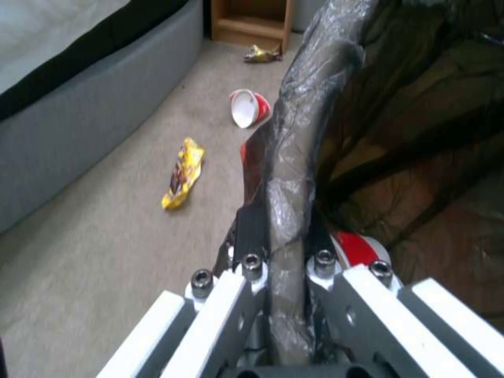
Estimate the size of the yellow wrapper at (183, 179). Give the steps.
True size ≈ 17.5 cm
Edges: (173, 207), (196, 144)
Size in the image = √((196 − 173)² + (207 − 144)²) = 67 px
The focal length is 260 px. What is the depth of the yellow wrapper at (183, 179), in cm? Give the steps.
Depth = focal length × true size / size in the image = 260 × 17.5 / 67 = 67.9 cm
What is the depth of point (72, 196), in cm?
63.4
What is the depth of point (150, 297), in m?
0.509
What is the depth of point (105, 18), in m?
0.613
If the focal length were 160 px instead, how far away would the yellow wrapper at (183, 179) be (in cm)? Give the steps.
Depth = focal length × true size / size in the image = 160 × 17.5 / 67 = 41.8 cm
